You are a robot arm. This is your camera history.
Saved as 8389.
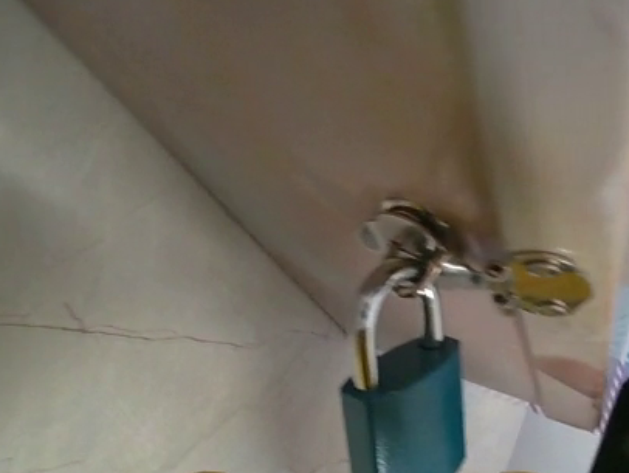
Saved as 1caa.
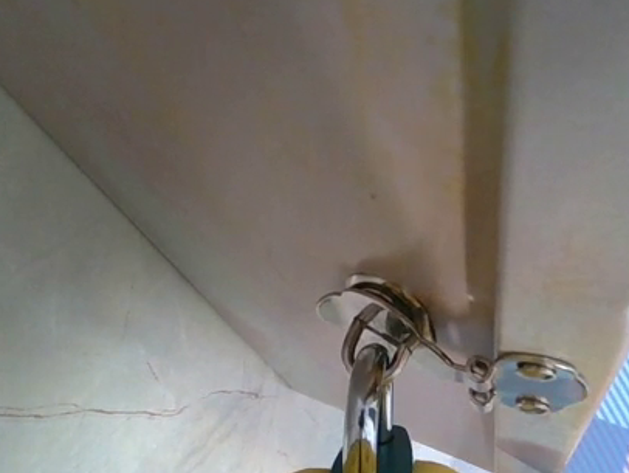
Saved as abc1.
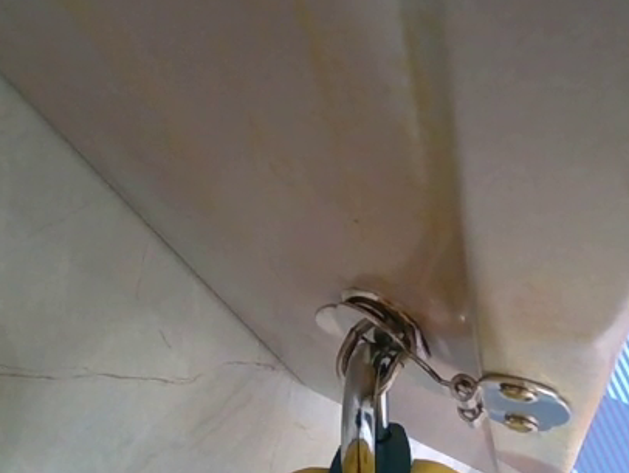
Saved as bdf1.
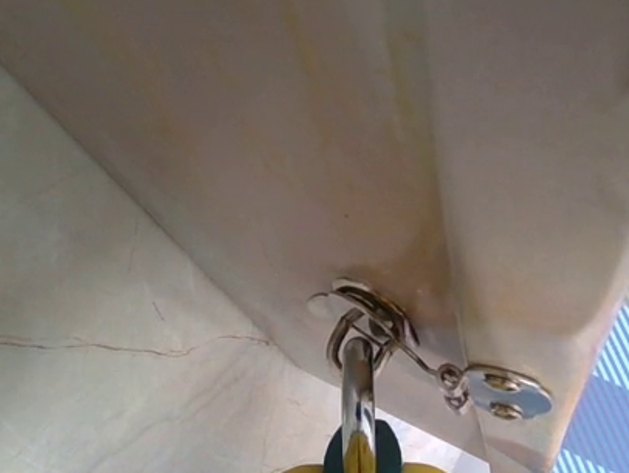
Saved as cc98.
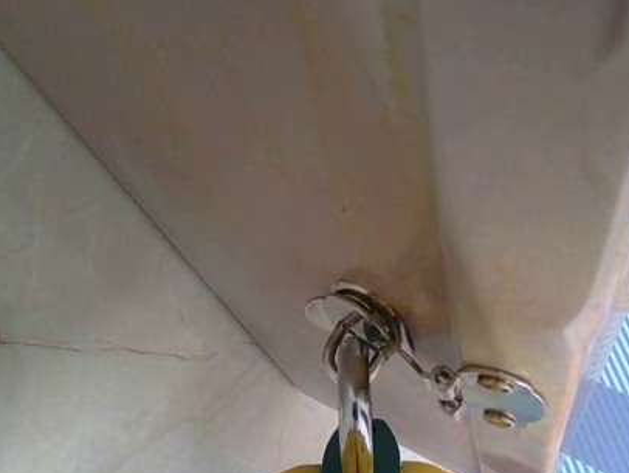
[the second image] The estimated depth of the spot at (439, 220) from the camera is 0.065 metres.
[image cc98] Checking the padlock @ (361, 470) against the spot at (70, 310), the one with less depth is the padlock @ (361, 470).
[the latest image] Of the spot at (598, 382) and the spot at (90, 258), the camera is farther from the spot at (598, 382).
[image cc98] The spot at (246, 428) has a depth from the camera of 0.187 metres.
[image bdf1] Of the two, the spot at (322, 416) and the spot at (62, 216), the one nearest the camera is the spot at (62, 216).
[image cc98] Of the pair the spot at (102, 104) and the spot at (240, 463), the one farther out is the spot at (240, 463).
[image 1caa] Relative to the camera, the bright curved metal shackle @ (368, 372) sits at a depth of 0.084 metres.
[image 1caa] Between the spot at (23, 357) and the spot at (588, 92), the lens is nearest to the spot at (588, 92).
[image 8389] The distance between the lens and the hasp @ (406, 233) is 0.096 metres.
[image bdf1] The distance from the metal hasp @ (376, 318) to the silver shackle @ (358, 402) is 0.013 metres.
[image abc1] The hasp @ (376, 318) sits 0.087 metres from the camera.
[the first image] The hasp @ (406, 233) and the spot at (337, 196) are 0.015 metres apart.
